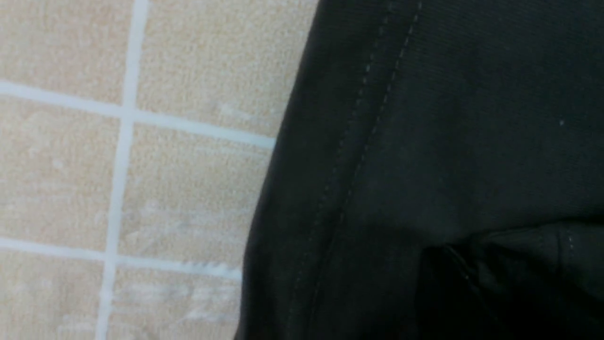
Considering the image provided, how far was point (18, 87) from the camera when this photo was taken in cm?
9.1

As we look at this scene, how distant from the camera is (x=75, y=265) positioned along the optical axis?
110 millimetres

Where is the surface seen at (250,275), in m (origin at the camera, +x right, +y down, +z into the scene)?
(-0.015, 0.027, 0.115)

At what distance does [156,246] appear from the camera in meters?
0.111

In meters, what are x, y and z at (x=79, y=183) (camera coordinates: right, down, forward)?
(-0.053, 0.002, 0.101)

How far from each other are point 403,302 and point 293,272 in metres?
0.034

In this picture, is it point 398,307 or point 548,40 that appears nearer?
point 548,40

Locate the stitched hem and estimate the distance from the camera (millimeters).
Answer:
(358, 141), 104 millimeters

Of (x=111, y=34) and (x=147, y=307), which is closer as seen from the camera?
(x=111, y=34)

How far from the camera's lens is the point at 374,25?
0.095 metres

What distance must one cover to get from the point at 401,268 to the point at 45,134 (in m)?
0.094

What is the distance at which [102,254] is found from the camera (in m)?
0.110

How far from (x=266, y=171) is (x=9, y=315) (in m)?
0.079

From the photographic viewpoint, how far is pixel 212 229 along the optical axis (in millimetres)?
112

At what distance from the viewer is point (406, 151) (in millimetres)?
107

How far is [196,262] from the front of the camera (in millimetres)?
115

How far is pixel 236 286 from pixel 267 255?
0.61 inches
